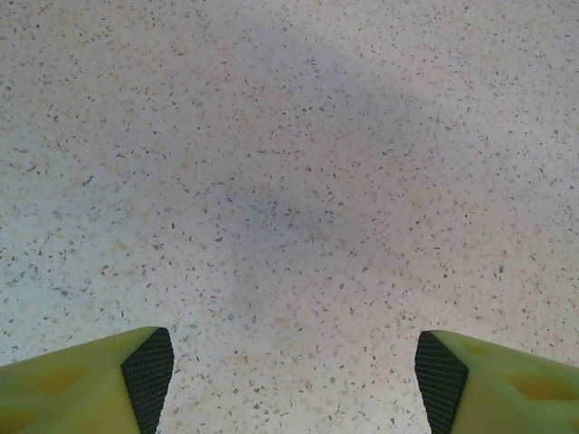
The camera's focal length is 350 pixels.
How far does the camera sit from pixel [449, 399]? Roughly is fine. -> I'd say 8 centimeters.
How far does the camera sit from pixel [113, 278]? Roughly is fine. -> I'd say 20 centimeters.
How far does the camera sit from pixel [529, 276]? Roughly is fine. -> I'd say 24 centimeters.
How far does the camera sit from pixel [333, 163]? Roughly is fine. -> I'd say 24 centimeters.
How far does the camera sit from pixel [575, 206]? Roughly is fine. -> I'd say 26 centimeters.
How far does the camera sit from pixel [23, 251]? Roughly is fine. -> I'd say 20 centimeters.
